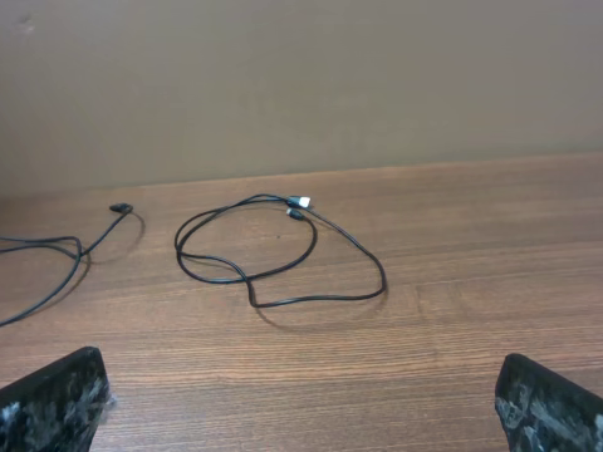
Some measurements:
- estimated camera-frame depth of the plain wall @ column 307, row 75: 56.9 cm.
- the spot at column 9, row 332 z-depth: 37.6 cm.
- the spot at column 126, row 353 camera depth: 33.9 cm.
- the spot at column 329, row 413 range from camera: 27.4 cm.
